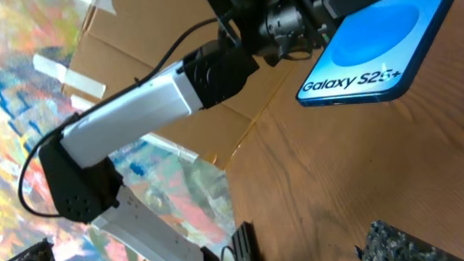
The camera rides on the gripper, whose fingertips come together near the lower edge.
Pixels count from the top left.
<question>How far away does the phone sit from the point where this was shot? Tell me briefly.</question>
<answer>Close to 18.8 centimeters.</answer>
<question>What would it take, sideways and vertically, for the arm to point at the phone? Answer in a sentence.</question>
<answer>The move is 10.3 centimeters to the right and 3.5 centimeters up.</answer>
